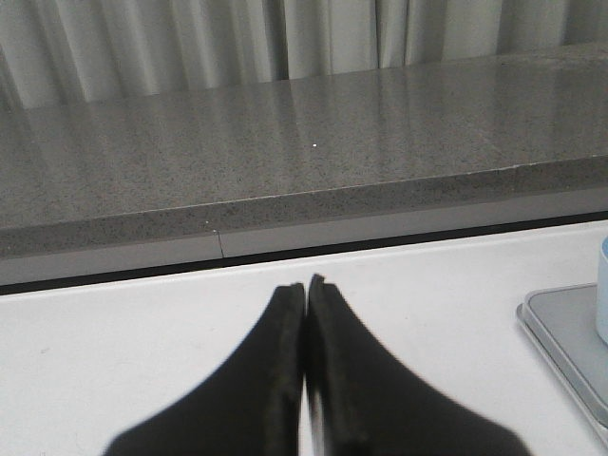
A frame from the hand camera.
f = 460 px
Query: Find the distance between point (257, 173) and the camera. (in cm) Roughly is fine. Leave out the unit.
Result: 63
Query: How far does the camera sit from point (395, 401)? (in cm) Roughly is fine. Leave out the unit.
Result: 7
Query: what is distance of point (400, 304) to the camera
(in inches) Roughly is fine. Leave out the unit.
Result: 20
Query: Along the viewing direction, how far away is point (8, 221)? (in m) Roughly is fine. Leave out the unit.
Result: 0.58
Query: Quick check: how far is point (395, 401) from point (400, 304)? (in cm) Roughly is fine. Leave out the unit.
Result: 46
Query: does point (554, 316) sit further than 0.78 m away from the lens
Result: no
